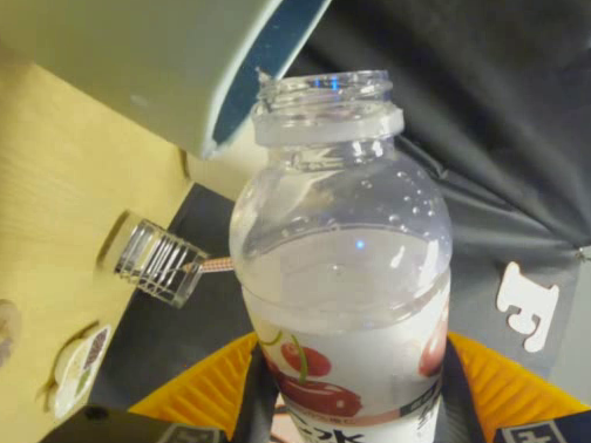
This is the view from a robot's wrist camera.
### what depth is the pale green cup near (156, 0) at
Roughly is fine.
approximately 78 mm

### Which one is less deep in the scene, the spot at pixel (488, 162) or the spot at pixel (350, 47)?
the spot at pixel (350, 47)

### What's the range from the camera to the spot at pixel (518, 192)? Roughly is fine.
approximately 1126 mm

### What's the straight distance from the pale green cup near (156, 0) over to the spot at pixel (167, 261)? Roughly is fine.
approximately 420 mm

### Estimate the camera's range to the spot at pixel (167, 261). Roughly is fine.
approximately 461 mm

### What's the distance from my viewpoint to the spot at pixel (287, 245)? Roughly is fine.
approximately 95 mm

